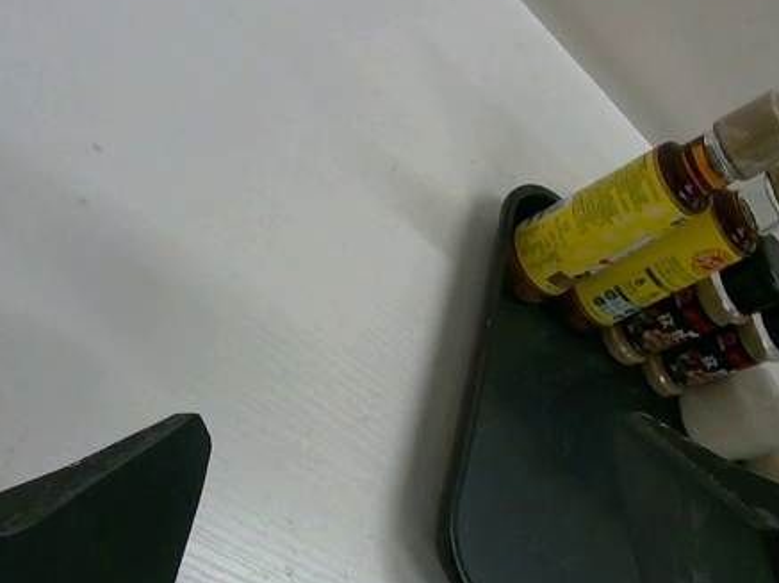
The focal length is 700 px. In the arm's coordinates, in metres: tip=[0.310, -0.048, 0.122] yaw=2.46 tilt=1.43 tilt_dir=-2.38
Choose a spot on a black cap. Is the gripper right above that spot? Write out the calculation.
Black cap: pixel (760, 284)
Spot straight below the gripper: (187, 528)
Error right in the image: about 0.234 m
Error up in the image: about 0.142 m
Image right, in the arm's axes = (cos(yaw), sin(yaw)) = (cos(2.46), sin(2.46)) = (-0.777, 0.630)
Image up, in the arm's axes = (-sin(yaw), cos(yaw)) = (-0.630, -0.777)
Move = error right * image right + error up * image up = 0.234 * (-0.777, 0.630) + 0.142 * (-0.630, -0.777) = (-0.271, 0.037) m
New position = tip + move = (0.310, -0.048) + (-0.271, 0.037) = (0.039, -0.011) m
Distance to move = sqrt((-0.271)^2 + 0.037^2) = 0.274 m
Lined up (within 0.02 m)? 0.274 >= 0.02, so no
